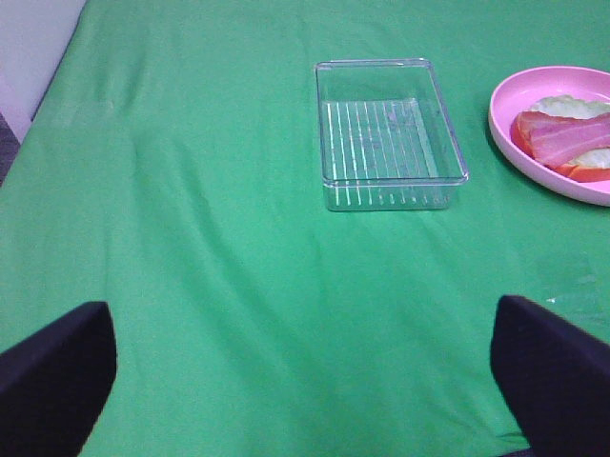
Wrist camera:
Where in the image do you see a plate, and how far from the camera (in millimeters)?
<507, 104>, 549 mm
Can the camera see the tray right now? Write 1 for yes and 0 for no.
1
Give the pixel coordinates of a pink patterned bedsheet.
This image doesn't seem to have a pink patterned bedsheet in it.
